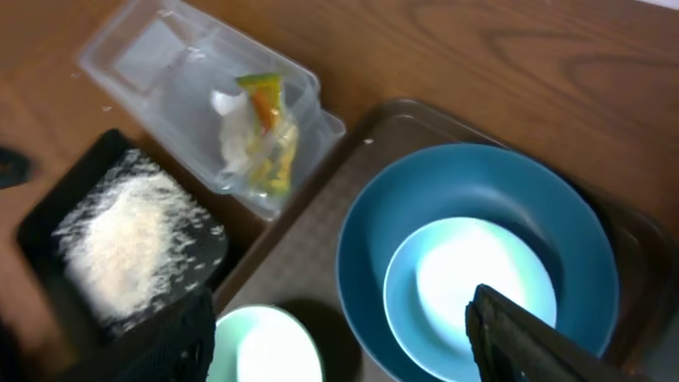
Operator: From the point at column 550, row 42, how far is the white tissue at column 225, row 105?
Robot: That's roughly 14.7in.
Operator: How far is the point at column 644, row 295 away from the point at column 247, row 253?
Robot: roughly 13.4in
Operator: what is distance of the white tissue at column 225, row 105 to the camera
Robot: I'd say 16.4in.
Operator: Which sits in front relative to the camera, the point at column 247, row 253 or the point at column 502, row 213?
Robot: the point at column 502, row 213
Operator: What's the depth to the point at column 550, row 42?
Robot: The camera is 14.6in from the point at column 550, row 42.
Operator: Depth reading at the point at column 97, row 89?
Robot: Roughly 21.6in from the viewpoint.
